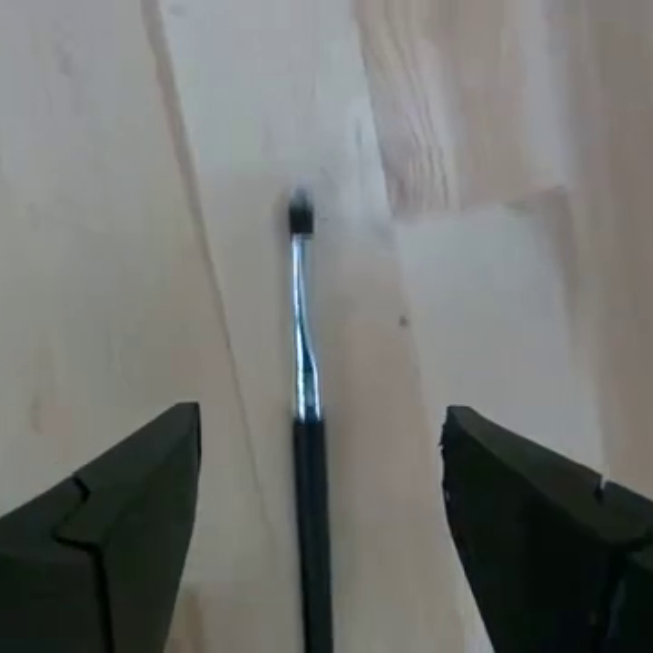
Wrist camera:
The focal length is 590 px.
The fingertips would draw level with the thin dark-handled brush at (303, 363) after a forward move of 37 mm.
